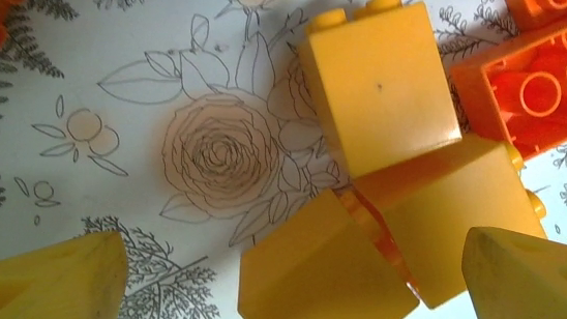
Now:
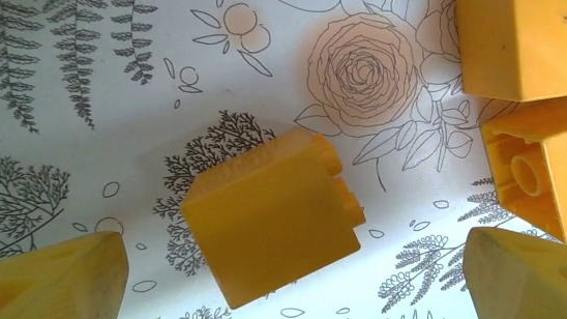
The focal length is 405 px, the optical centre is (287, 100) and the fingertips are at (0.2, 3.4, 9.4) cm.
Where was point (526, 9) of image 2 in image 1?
[335, 85]
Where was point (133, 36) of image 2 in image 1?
out of view
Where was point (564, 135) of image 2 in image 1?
[401, 203]
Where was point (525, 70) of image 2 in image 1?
[347, 147]
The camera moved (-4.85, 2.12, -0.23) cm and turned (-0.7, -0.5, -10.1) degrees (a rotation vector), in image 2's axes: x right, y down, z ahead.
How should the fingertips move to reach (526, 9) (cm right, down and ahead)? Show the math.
Match in image 1: (335, 85)
Lens distortion: small
With the camera's turn undone = (335, 85) rotated by (0.7, 0.5, 10.1) degrees = (341, 89)
Parallax in x = 341 − 526 = -185 px
Pixels from centre = 341 − 287 = 54 px
Depth = (focal length × move right − pixels from centre × move ahead) / parallax = (405 × (-4.85) − 54 × (-0.23)) / (-185) = (-1964.25 − (-12.42)) / (-185) = -1951.83 / (-185) = 10.6 cm
Right of the camera = (x − centre x) × depth / focal length = (526 − 287) × 10.6 / 405 = 6.3 cm
Down from the camera = (y − centre y) × depth / focal length = (9 − 100) × 10.6 / 405 = -2.4 cm
Offset = (right, down, depth) − fingertips = (6.3, -2.4, 10.6) − (0.2, 3.4, 9.4) = (6.1, -5.8, 1.2) cm
Between the fingers? no
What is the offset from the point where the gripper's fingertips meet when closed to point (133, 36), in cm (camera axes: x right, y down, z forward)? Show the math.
Match in image 1: out of view, so can't triangulate
Estimated depth ≈ 12.8 cm
Right of the camera = (x − centre x) × depth / focal length = (133 − 287) × 12.8 / 405 = -4.9 cm
Down from the camera = (y − centre y) × depth / focal length = (36 − 100) × 12.8 / 405 = -2.0 cm
Offset = (right, down, depth) − fingertips = (-4.9, -2.0, 12.8) − (0.2, 3.4, 9.4) = (-5.1, -5.4, 3.4) cm
Between the fingers? no
